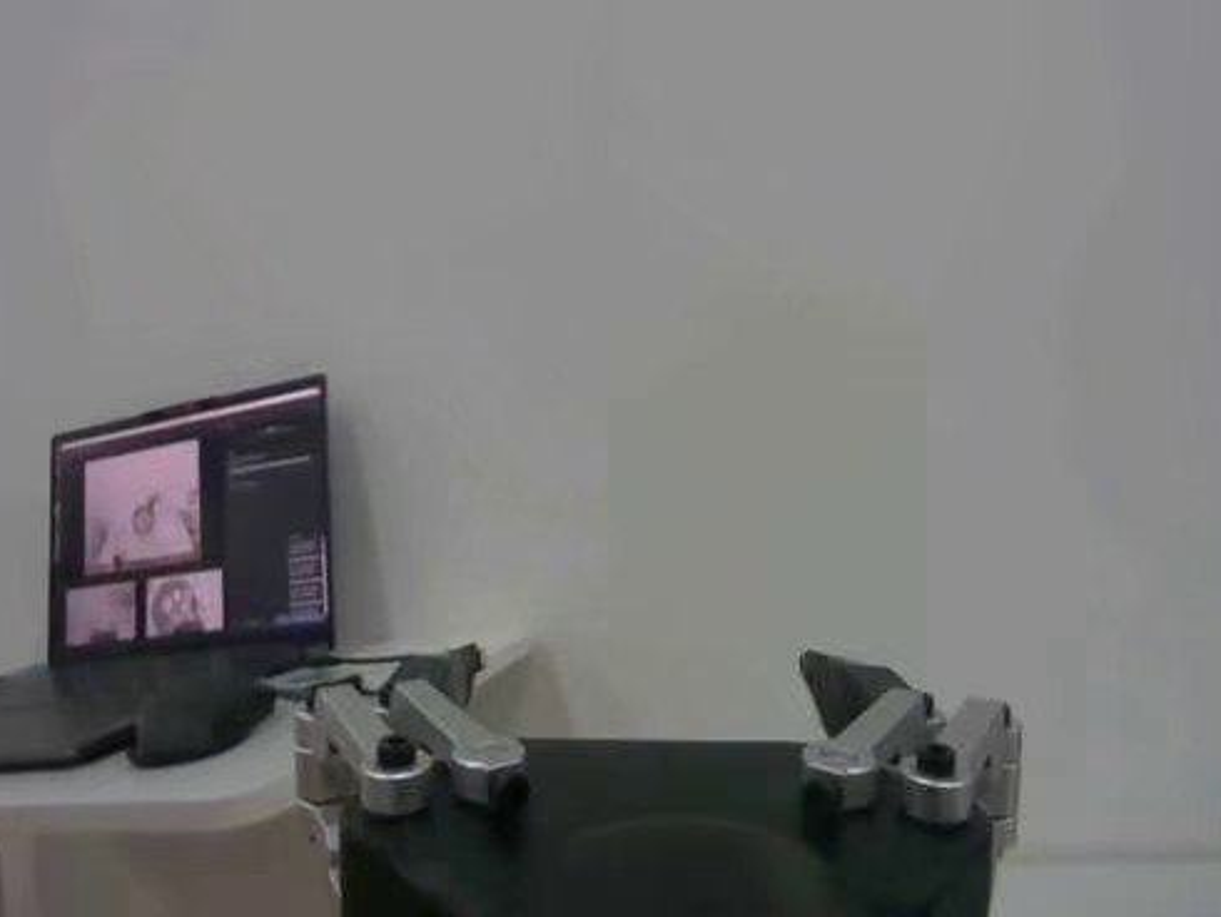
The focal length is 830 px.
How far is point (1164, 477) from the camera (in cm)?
56.6
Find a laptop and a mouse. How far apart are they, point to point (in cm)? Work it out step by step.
Laptop: pixel (190, 514), depth ≈ 77.0 cm
Mouse: pixel (200, 718), depth ≈ 46.2 cm
Difference in the image plane ≈ 19.1 cm
Depth difference = 77.0 − 46.2 = 30.8 cm
Distance = √(difference in the image plane² + depth difference²) = √(19.1² + 30.8²) = 36.2 cm
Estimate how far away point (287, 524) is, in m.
0.735
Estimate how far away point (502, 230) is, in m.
0.721
